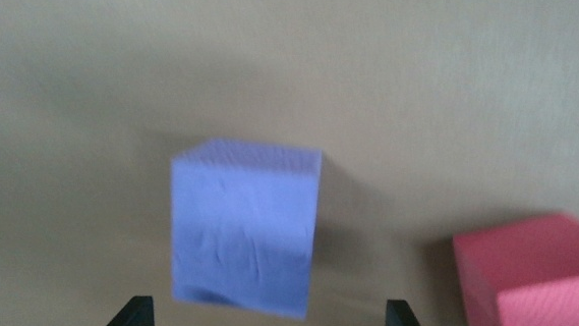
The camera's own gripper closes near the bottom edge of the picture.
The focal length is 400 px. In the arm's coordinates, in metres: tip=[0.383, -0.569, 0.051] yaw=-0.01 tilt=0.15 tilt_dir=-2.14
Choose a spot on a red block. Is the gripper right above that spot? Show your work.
Red block: at (536, 299)
Where the gripper would land: (271, 316)
Offset right in the picture ≈ 0.107 m
Offset up in the picture ≈ 0.011 m
Picture right, in the arm's axes = (cos(yaw), sin(yaw)) = (cos(-0.01), sin(-0.01)) = (1.000, -0.010)
Picture up, in the arm's axes = (-sin(yaw), cos(yaw)) = (0.010, 1.000)
Move = offset right × picture right + offset up × picture up = 0.107 × (1.000, -0.010) + 0.011 × (0.010, 1.000) = (0.107, 0.010) m
Goal = tip + move = (0.383, -0.569) + (0.107, 0.010) = (0.490, -0.559) m
Distance to move = √(0.107² + 0.010²) = 0.107 m
Lined up (within 0.02 m)? 0.107 ≥ 0.02, so no
